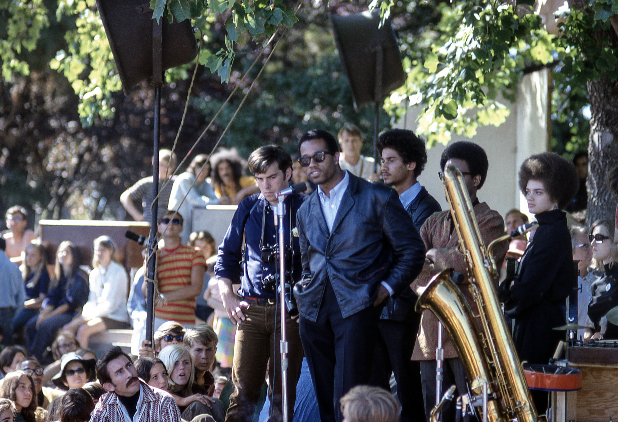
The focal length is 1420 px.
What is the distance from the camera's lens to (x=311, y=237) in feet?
24.7

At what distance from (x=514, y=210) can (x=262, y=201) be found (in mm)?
5880

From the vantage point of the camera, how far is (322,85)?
25.7 meters

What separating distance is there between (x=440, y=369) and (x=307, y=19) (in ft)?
69.1

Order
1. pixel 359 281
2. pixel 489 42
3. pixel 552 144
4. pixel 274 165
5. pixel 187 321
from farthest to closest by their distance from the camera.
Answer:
pixel 552 144 > pixel 187 321 > pixel 489 42 > pixel 274 165 > pixel 359 281

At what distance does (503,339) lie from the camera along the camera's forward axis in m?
6.89

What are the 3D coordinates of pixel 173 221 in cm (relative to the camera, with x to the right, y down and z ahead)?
(-132, 10, 1390)

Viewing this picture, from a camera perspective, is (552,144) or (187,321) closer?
(187,321)

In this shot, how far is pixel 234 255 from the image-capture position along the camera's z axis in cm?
895

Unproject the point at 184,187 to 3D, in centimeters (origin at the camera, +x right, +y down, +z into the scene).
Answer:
(-144, -27, 1645)

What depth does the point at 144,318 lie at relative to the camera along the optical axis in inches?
511

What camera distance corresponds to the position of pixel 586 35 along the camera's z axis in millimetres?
11578

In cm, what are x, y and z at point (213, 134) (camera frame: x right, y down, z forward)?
(-211, -168, 3128)

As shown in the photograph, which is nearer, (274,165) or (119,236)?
(274,165)

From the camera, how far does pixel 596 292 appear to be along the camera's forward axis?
10.1 metres

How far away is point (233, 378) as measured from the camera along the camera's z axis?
344 inches

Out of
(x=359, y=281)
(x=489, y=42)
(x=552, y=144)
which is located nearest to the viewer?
(x=359, y=281)

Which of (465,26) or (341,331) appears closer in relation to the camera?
(341,331)

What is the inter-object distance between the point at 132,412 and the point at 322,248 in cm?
187

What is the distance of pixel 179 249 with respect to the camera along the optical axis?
43.9ft

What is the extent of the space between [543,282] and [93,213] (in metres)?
36.5

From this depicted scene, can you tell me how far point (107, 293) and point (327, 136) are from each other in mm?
8422

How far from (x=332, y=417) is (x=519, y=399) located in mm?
1148
